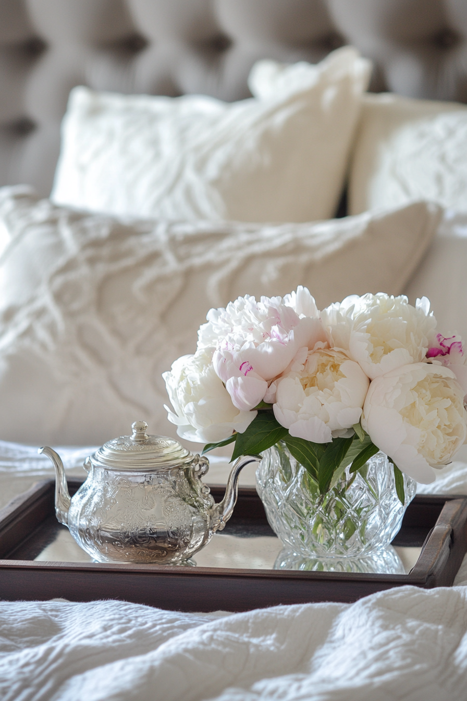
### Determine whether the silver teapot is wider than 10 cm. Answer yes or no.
yes

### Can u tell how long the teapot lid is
9.8 cm

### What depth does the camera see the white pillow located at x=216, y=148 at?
200.1 cm

